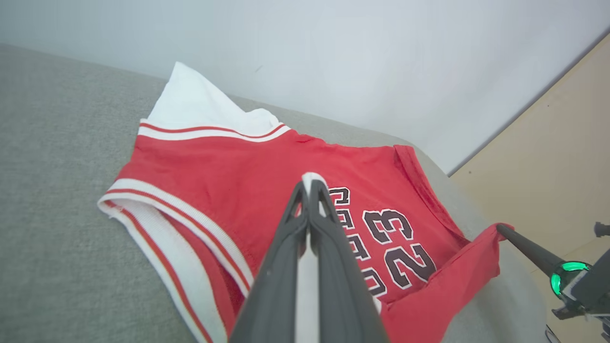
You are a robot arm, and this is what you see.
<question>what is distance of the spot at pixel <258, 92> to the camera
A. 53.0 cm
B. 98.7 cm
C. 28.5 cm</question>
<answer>A. 53.0 cm</answer>
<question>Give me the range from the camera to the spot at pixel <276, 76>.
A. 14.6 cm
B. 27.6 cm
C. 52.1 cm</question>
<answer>C. 52.1 cm</answer>
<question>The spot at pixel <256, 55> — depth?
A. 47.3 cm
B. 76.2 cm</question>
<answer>A. 47.3 cm</answer>
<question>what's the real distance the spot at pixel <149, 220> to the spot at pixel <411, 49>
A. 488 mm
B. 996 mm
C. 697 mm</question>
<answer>C. 697 mm</answer>
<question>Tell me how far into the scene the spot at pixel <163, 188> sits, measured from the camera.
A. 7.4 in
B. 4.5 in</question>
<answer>A. 7.4 in</answer>
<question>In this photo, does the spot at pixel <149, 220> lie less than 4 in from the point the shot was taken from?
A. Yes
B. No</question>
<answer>B. No</answer>
